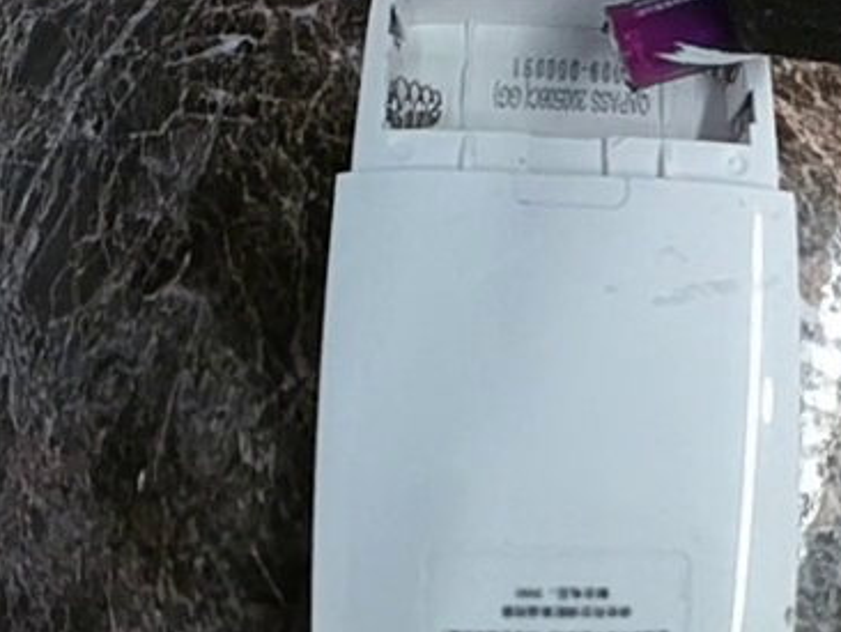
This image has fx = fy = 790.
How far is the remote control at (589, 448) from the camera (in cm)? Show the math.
Actual size ≈ 5.4 cm
Edges: (315, 448), (798, 448)
Size in pixels = 798 − 315 = 483 px
Distance = focal length × actual size ÷ size in pixels = 790 × 5.4 ÷ 483 = 8.8 cm
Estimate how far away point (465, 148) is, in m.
0.088
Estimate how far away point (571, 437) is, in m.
0.084
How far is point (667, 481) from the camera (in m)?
0.084
